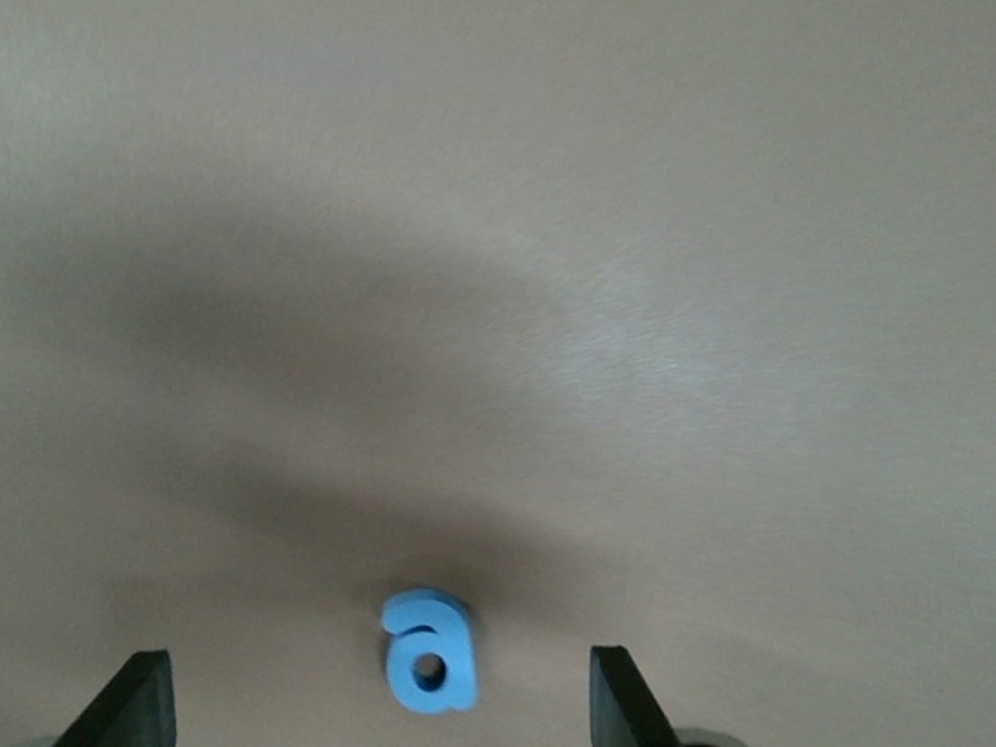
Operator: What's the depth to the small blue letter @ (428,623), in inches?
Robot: In camera coordinates, the small blue letter @ (428,623) has a depth of 7.6 inches.
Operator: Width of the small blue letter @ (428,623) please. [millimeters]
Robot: The breadth of the small blue letter @ (428,623) is about 23 millimeters.
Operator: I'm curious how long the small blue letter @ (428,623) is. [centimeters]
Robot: The overall length of the small blue letter @ (428,623) works out to 3.5 centimeters.
